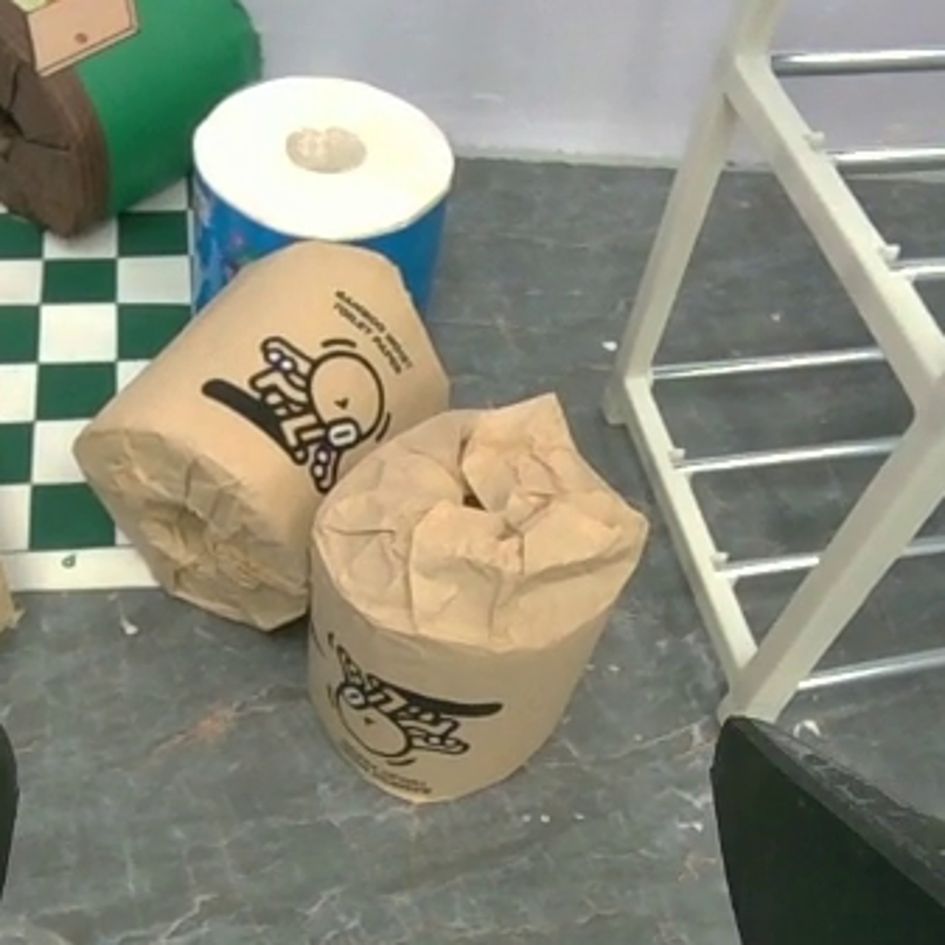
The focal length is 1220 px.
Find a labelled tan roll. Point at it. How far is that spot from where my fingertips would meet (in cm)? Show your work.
Where the fingertips would meet: pixel (364, 755), depth ≈ 14.9 cm
Labelled tan roll: pixel (298, 374), depth ≈ 44.5 cm
Ahead = object depth - fingertip depth = 44.5 - 14.9 = 29.6 cm
Right of the fingertips ≈ -2.8 cm
Down from the fingertips ≈ -10.3 cm
Straight-line distance = √(ahead² + right² + down²) = √(29.6² + (-2.8)² + (-10.3)²) = 31.5 cm
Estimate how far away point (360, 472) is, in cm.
41.1
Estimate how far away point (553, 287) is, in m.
0.642
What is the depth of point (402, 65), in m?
0.683
